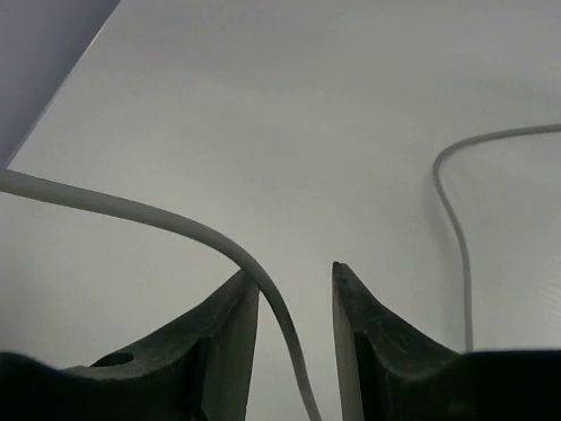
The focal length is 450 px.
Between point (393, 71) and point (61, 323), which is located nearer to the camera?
point (393, 71)

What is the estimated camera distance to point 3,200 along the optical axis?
1.824ft

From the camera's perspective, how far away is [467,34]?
1.085 feet

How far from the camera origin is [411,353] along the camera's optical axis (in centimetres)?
7.5

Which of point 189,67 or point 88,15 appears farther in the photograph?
point 88,15

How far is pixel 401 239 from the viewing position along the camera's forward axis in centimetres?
29.6

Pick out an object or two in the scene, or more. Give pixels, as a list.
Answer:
- thin white cord [151,216]

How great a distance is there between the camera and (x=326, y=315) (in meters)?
0.301

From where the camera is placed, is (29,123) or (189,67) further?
(29,123)

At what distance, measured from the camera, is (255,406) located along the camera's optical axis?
0.301m

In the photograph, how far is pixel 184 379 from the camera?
2.62 inches

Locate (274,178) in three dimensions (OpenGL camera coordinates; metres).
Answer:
(-0.004, 0.026, -0.367)

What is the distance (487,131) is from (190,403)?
0.287m

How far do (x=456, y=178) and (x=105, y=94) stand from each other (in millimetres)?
419

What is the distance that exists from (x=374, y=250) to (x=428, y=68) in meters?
0.149

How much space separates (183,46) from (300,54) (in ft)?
0.520

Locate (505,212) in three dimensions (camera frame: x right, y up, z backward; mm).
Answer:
(141, -1, -269)

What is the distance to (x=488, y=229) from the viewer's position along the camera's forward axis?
0.888 ft
